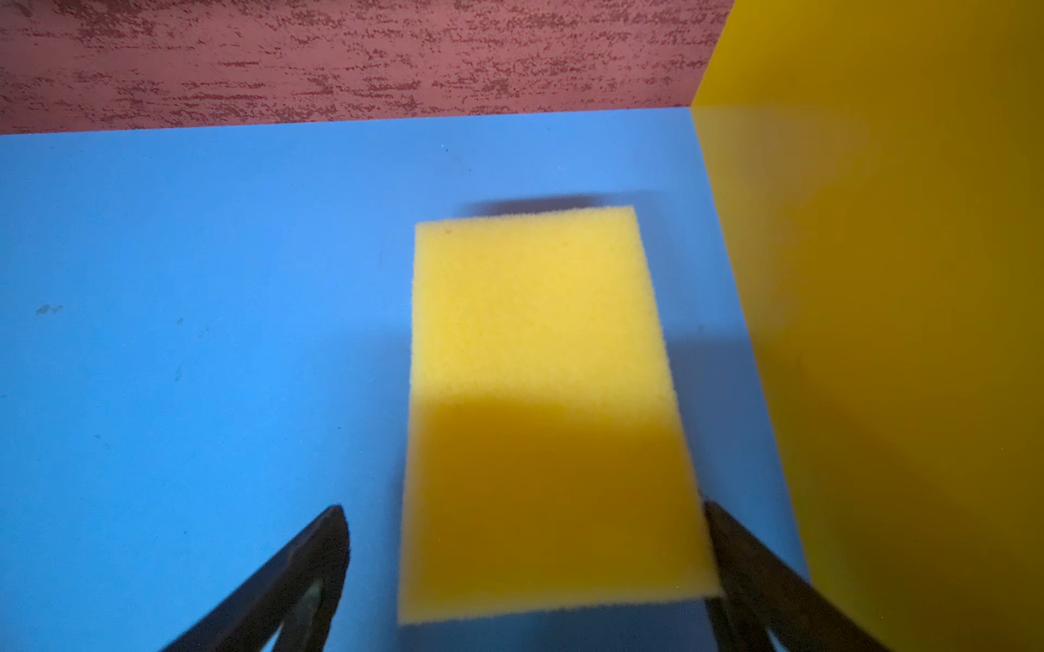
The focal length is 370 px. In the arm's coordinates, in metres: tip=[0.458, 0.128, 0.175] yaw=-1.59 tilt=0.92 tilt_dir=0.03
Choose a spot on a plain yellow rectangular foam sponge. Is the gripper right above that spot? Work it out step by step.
Plain yellow rectangular foam sponge: pixel (552, 514)
Where the gripper would land: (517, 528)
Error right in the picture ≈ 0.009 m
Error up in the picture ≈ 0.003 m
Picture right, in the arm's axes = (cos(yaw), sin(yaw)) = (cos(-1.59), sin(-1.59)) = (-0.019, -1.000)
Picture up, in the arm's axes = (-sin(yaw), cos(yaw)) = (1.000, -0.019)
Move = error right × picture right + error up × picture up = 0.009 × (-0.019, -1.000) + 0.003 × (1.000, -0.019) = (0.003, -0.009) m
New position = tip + move = (0.458, 0.128) + (0.003, -0.009) = (0.461, 0.119) m
Distance to move = √(0.003² + (-0.009)²) = 0.009 m
Lined up (within 0.02 m)? 0.009 < 0.02, so yes
